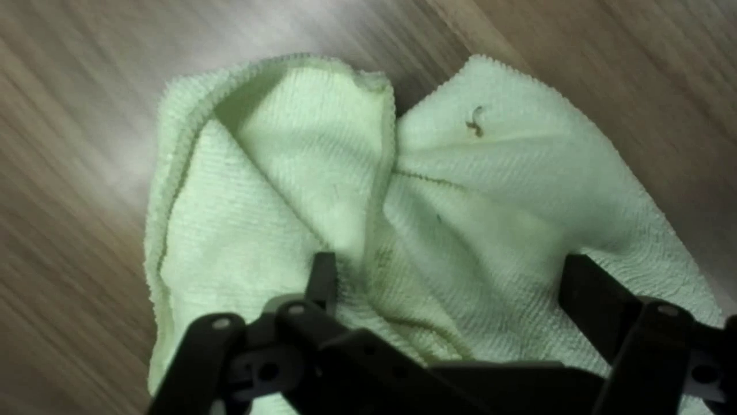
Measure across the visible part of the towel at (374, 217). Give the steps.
Actual span ~ 18.1 cm
Opposite edges: (146, 227), (655, 205)
Apparent span = sqrt((655 - 146)**2 + (227 - 205)**2) = 509 px
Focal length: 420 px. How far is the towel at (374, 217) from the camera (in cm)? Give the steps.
Distance from the camera = focal length * actual span / apparent span = 420 * 18.1 / 509 = 14.9 cm
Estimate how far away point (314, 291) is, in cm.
12.8
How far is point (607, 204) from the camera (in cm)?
14.8
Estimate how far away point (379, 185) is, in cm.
14.9
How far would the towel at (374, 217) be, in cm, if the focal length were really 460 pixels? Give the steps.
Distance from the camera = focal length * actual span / apparent span = 460 * 18.1 / 509 = 16.4 cm
